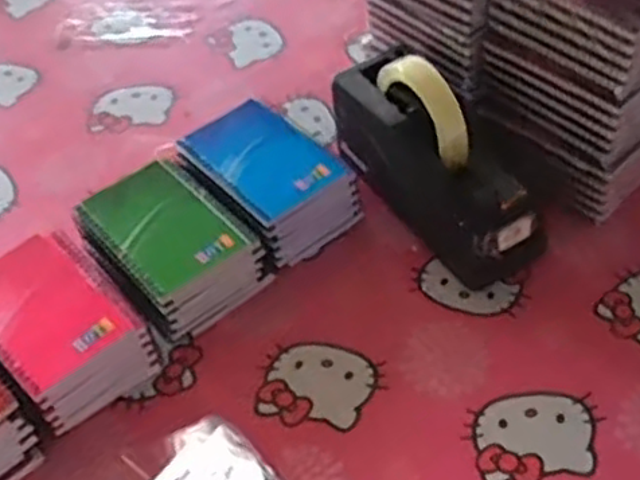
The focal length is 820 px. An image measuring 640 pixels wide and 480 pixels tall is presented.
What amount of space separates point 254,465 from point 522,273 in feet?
1.208

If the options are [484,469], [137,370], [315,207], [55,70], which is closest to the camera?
[484,469]

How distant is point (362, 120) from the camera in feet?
2.194

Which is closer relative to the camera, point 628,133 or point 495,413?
point 495,413

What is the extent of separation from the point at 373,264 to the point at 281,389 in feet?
0.450

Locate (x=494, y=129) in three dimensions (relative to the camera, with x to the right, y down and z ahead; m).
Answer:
(0.147, -0.091, 0.688)

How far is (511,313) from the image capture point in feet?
2.025

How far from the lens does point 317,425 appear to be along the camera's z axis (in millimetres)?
573

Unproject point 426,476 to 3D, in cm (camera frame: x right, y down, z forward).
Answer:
(7.2, 16.0, 53.7)

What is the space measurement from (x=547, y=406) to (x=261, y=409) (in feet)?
0.670

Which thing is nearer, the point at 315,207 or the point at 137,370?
the point at 137,370

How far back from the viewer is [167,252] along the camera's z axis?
616mm

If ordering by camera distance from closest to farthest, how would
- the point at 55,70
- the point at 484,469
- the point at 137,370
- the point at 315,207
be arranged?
the point at 484,469
the point at 137,370
the point at 315,207
the point at 55,70

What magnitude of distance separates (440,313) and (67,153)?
1.307 feet

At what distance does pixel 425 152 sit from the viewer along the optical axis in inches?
24.97

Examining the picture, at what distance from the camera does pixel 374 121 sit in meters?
0.655

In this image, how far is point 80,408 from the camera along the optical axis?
57.7cm

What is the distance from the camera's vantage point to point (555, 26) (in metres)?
0.609

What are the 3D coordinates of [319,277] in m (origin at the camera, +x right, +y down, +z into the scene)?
(0.000, 0.032, 0.667)

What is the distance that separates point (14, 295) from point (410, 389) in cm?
28.8

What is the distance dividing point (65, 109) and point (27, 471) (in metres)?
0.400

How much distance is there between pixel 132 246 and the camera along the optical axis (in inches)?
24.50

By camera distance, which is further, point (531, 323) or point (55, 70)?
point (55, 70)
